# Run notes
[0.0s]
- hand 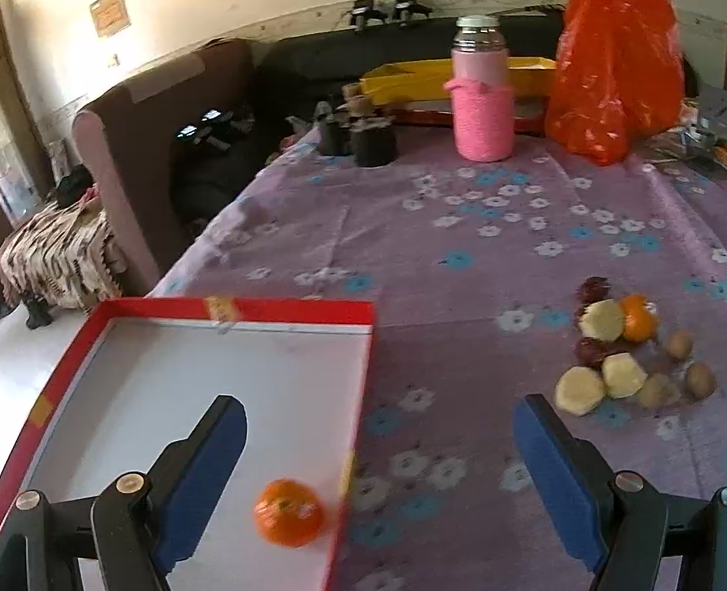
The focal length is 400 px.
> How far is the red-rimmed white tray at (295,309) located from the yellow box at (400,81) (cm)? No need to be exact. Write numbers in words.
Forty centimetres
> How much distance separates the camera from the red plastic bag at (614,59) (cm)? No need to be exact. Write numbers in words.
Thirty-six centimetres
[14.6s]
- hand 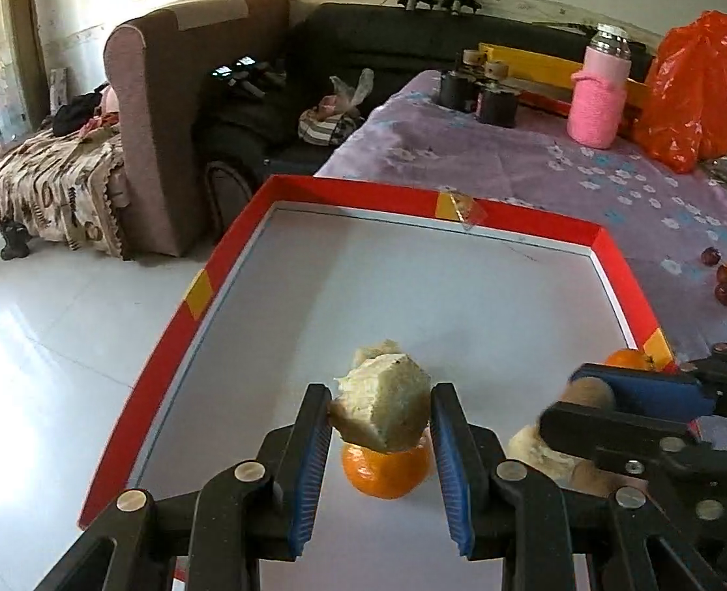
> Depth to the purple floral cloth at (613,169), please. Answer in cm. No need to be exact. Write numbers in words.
Forty-three centimetres
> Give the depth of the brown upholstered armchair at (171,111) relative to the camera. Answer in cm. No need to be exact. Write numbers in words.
One hundred twelve centimetres
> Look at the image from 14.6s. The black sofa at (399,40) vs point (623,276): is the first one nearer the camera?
No
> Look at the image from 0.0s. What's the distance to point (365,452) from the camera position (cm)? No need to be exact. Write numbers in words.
Twenty-two centimetres
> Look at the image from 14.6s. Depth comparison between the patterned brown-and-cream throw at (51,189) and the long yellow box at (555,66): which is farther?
The patterned brown-and-cream throw
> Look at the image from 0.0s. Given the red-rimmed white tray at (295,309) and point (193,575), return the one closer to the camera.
Point (193,575)
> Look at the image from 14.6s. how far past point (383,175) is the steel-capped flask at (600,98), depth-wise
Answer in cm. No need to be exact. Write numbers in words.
Nine centimetres
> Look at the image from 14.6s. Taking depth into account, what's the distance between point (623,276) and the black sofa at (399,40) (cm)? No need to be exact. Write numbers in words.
One hundred fifty-four centimetres
